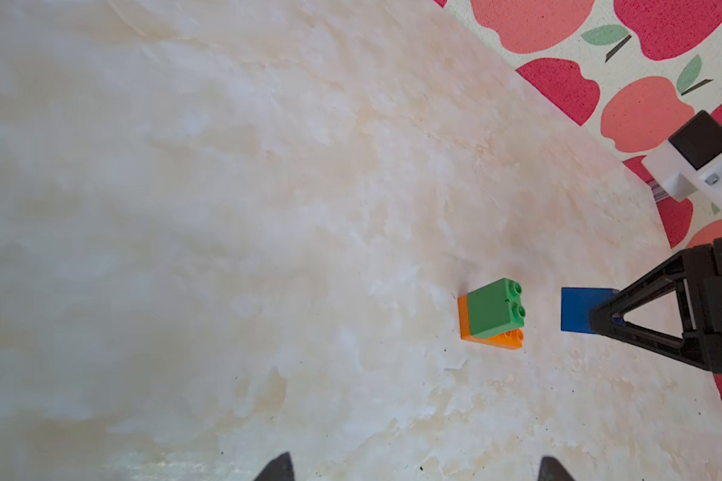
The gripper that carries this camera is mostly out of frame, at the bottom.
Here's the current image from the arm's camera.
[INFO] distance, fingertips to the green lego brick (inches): 8.2
